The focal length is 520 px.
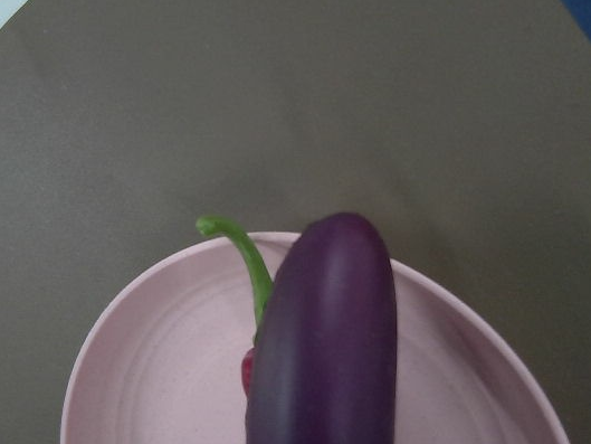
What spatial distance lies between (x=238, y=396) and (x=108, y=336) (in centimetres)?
6.0

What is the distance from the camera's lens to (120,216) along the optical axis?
241mm

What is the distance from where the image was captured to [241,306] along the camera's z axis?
216mm

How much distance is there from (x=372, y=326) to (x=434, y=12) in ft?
0.387

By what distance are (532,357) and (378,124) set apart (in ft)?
0.331

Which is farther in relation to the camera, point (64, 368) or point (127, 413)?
point (64, 368)

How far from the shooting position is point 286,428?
134 mm

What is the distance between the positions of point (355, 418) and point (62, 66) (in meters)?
0.209

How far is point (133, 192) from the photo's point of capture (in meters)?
0.237

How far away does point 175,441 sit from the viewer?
0.232 metres

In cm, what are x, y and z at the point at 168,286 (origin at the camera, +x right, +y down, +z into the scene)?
(-5.2, 2.6, 20.9)

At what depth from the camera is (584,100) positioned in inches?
6.96

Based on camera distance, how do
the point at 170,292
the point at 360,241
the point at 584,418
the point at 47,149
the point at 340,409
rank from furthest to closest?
the point at 47,149, the point at 170,292, the point at 584,418, the point at 360,241, the point at 340,409

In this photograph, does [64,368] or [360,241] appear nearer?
[360,241]

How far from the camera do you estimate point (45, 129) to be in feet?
0.824

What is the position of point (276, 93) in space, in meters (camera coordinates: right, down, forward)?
(-0.008, -0.052, 0.211)

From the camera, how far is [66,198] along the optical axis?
0.250 metres

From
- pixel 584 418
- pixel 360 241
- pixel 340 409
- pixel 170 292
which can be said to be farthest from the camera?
pixel 170 292

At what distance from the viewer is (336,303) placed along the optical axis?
0.143 m

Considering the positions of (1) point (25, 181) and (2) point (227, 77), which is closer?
(2) point (227, 77)

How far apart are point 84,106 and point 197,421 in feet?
0.504

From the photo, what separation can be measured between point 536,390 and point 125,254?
0.179m

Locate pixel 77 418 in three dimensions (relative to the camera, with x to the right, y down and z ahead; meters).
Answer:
(-0.094, 0.085, 0.219)
